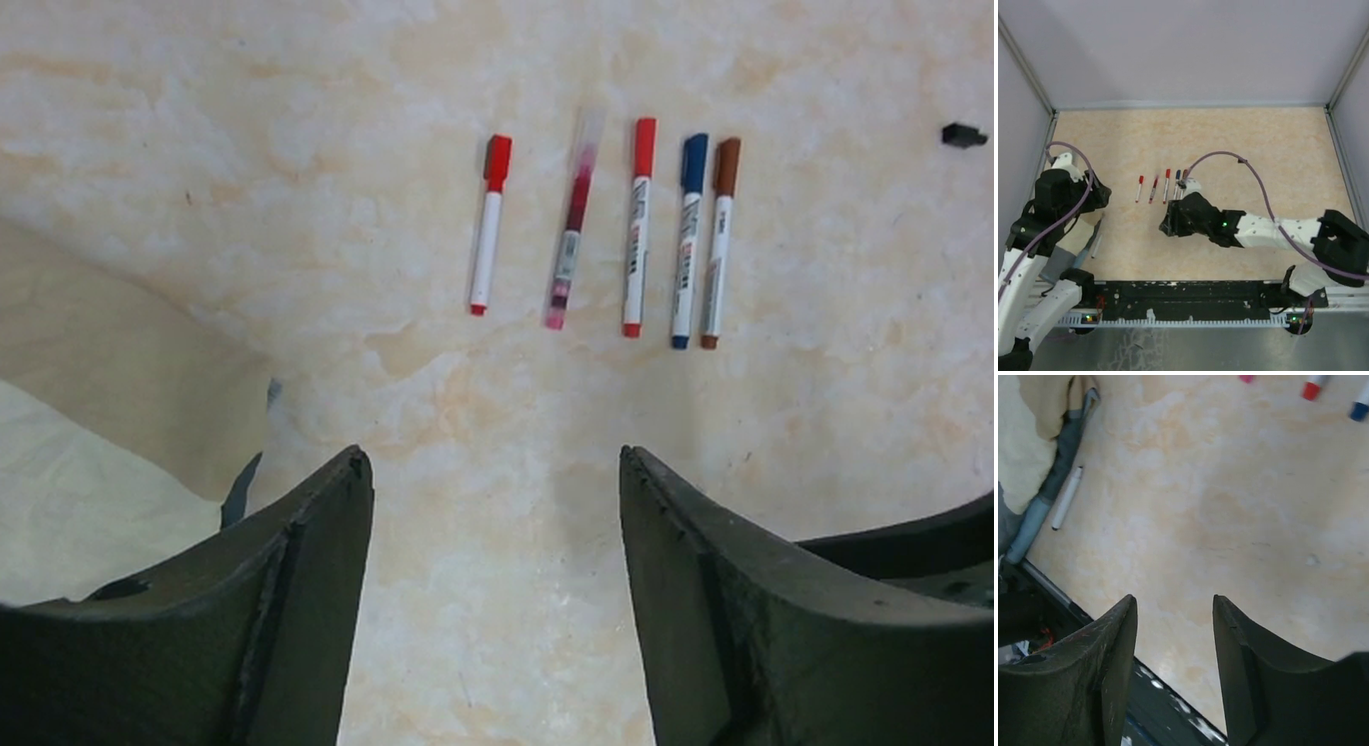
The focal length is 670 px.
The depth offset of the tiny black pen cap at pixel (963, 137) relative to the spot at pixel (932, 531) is 0.219 m.
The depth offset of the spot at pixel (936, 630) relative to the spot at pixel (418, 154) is -0.335 m.
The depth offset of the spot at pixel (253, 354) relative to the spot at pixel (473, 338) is -0.064 m.
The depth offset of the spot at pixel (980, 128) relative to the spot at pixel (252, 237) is 0.166 m.
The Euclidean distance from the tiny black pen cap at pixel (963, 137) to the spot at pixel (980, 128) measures 0.034 m.
